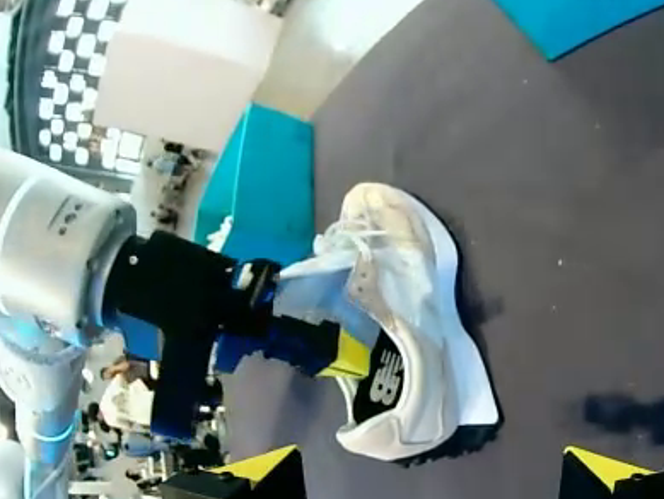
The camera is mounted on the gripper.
Any idea how far the surface at (524, 474) is from the surface at (301, 385)? In millimeters, please.
377 mm

Any idea how far the surface at (275, 470) is from the surface at (222, 115)? In millimeters, please.
6344 mm

Any idea how far the surface at (512, 202) is from the surface at (644, 214)? In millimeters, please.
116 mm

